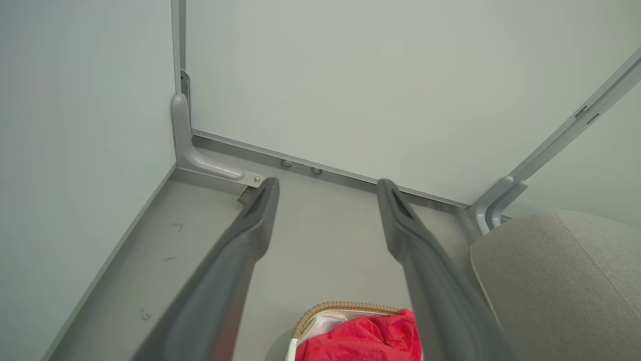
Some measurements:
Work out how far the point at (x=324, y=268) is from the camera's viewpoint. Roughly is fine. -> Roughly 23 inches.
Where along the depth axis is the point at (x=515, y=322), counting from the camera? Roughly is fine. -> Around 18 inches.
From the camera, how far is the point at (x=209, y=177)? Roughly is fine. -> 26 inches from the camera.
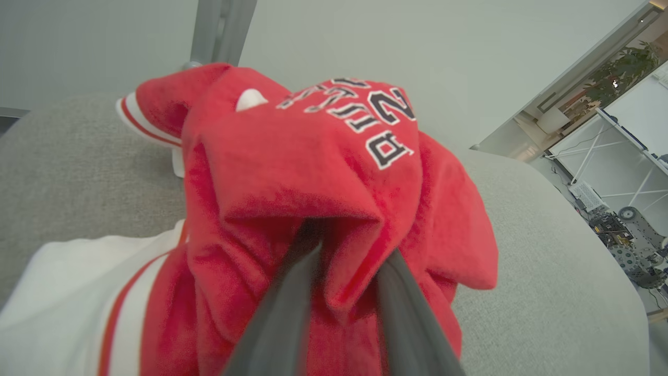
Work out how far the point at (x=204, y=38) is from the camera's viewpoint. Roughly is fine. -> Roughly 17 inches.
Where along the depth axis is the point at (x=571, y=231), counting from the camera? Roughly is fine. -> Around 18 inches.
From the camera, how far is the point at (x=578, y=200)? Roughly is fine. -> 106 inches from the camera.
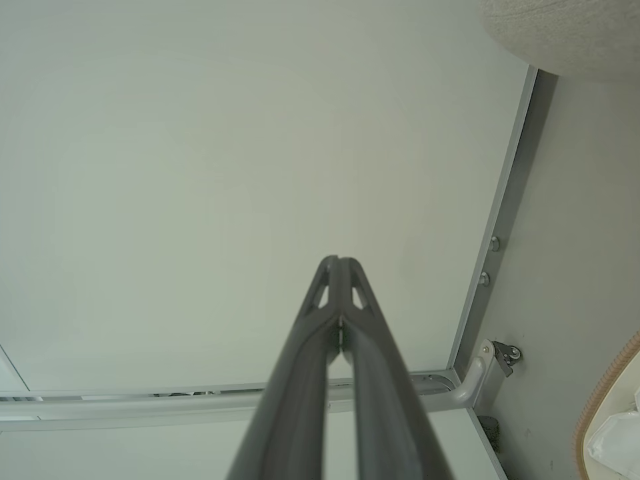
Work out how far the point at (x=393, y=87) is from the camera's viewpoint. Roughly is fine. -> Roughly 22 inches.
Where along the depth axis is the point at (x=187, y=360), counting from the camera? Roughly is fine. -> Around 33 inches.
From the camera, how far is the point at (x=582, y=338)? Roughly is fine. -> 22 inches from the camera.
